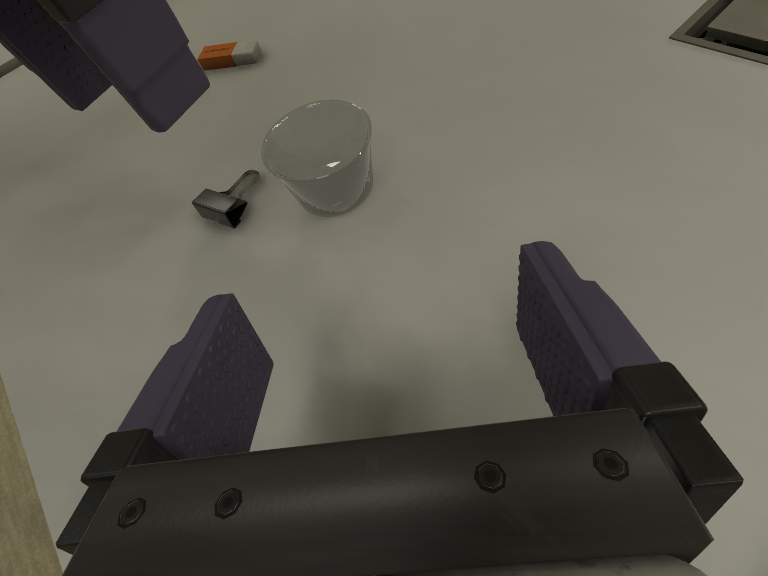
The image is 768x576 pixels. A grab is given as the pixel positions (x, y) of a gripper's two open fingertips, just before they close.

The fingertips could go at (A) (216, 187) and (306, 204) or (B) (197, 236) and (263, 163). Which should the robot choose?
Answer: B

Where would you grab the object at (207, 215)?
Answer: [[189, 193], [271, 216]]

